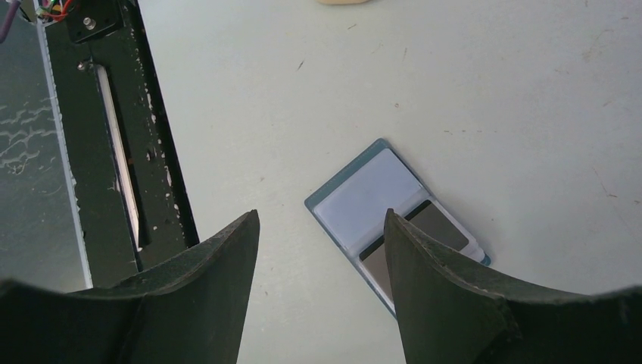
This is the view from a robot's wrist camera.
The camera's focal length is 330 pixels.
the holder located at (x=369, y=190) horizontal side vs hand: right
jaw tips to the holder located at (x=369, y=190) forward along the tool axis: 0.112 meters
